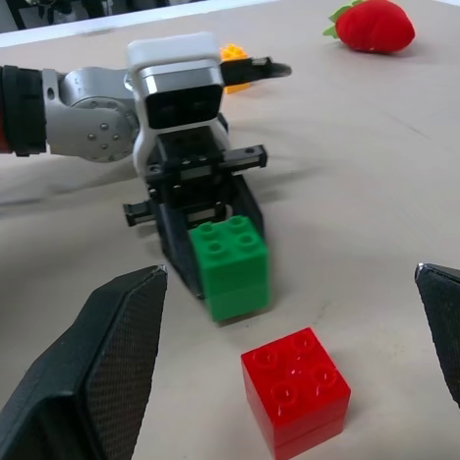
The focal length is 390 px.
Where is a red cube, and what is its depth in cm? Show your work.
Position in the image: (296, 391)
Endpoints: (274, 340), (320, 444)
Span in pixels = sqrt((320 - 274)^2 + (444 - 340)^2) = 114 px
Real span ≈ 4.4 cm
Depth = focal length * real span / span in pixels = 390 * 4.4 / 114 = 15.1 cm
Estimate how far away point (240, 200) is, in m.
0.24
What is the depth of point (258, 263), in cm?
18.9
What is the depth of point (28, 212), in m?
0.29
